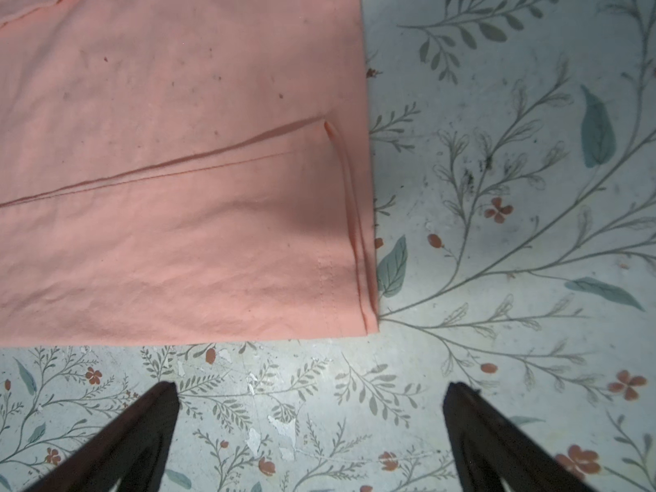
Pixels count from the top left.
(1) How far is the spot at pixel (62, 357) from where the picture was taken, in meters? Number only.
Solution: 0.201
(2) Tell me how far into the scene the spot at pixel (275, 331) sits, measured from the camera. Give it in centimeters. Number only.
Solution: 17.1
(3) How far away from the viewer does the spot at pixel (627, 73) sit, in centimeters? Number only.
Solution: 13.0
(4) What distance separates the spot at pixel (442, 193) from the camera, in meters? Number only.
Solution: 0.148
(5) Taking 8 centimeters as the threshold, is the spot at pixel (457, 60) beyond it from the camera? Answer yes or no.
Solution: Yes
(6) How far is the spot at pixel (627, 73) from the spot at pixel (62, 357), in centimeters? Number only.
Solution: 37.7
